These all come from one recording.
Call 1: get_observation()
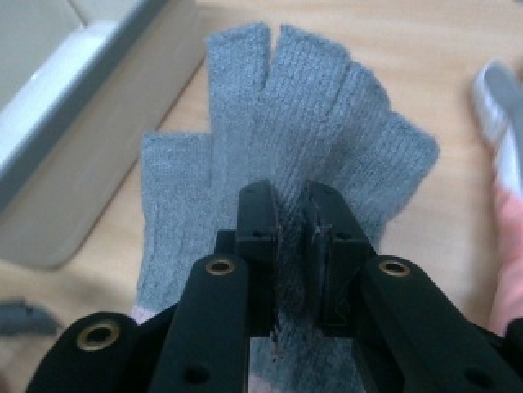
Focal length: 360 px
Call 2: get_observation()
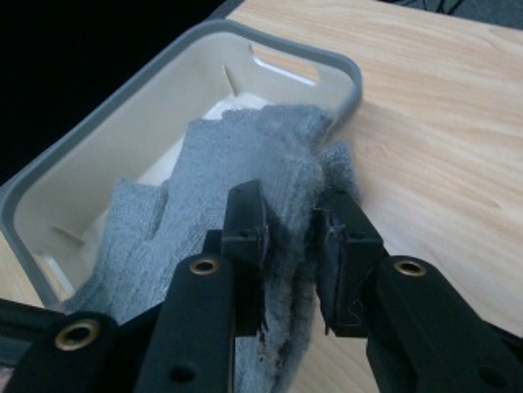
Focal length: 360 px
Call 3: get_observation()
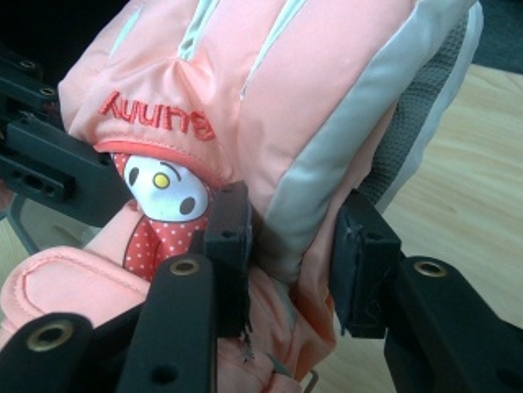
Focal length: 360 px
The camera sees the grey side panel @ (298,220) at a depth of 9cm.
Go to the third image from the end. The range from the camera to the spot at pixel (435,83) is 27cm.
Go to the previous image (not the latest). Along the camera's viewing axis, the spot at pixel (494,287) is 24cm out.
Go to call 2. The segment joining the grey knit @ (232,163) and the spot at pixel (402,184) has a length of 22cm.
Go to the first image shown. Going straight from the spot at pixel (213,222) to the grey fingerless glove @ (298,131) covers 4cm.
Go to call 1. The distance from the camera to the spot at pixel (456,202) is 22cm.
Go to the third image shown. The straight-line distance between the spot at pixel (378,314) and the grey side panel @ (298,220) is 3cm.
